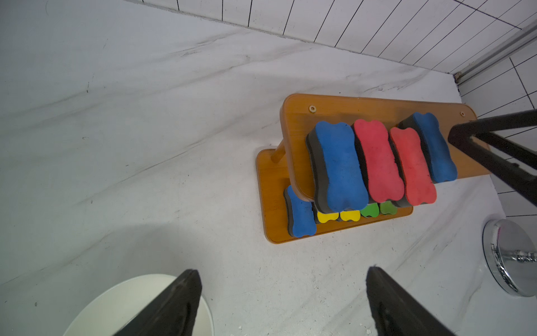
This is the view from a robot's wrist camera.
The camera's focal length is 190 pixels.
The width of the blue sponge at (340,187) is 0.037 m.
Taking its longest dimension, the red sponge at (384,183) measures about 0.068 m.
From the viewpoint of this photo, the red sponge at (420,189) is 0.169 m away.
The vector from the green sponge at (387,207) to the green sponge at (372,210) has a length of 0.033 m.
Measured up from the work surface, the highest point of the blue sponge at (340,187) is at 0.164 m.
